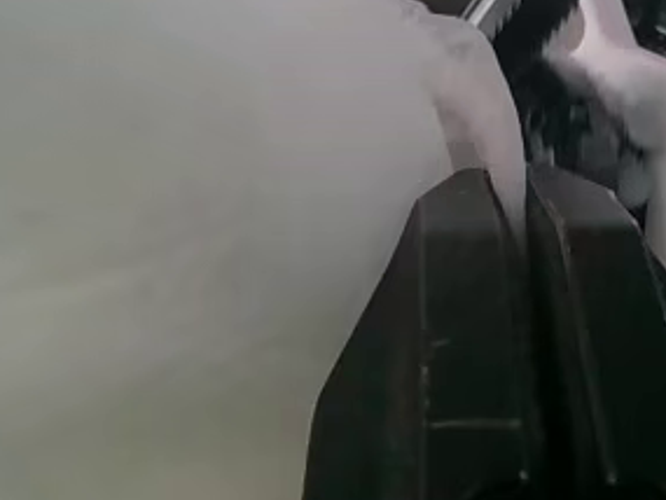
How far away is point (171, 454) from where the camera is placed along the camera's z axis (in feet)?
0.297

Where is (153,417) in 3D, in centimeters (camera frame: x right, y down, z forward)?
(-1.6, 1.5, 8.8)

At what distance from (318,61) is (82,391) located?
0.036 meters

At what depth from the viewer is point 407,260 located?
2.92 inches

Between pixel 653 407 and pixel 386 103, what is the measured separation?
40mm

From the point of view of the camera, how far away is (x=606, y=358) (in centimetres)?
6.4

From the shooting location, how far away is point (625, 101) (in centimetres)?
14.2

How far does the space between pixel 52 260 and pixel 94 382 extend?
12 millimetres

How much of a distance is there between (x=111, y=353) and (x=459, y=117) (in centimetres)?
3.9

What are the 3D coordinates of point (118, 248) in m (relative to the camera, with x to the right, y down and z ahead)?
(-0.018, 0.000, 0.083)

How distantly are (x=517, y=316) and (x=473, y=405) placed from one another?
0.40 inches

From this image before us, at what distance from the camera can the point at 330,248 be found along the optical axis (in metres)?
0.088

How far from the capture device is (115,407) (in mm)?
87

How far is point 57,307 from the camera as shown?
83mm

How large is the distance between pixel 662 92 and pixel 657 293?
8.2 cm

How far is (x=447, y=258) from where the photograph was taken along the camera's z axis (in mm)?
73

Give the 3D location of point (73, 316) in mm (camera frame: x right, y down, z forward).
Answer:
(-22, 6, 84)

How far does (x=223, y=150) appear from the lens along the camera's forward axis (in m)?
0.083
